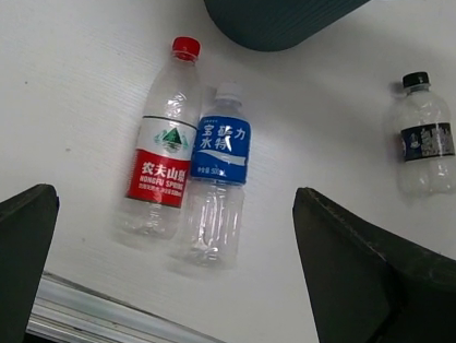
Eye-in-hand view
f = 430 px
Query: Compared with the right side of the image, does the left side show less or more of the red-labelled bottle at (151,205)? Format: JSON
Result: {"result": "more"}
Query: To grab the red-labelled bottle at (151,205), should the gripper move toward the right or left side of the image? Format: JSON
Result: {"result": "left"}
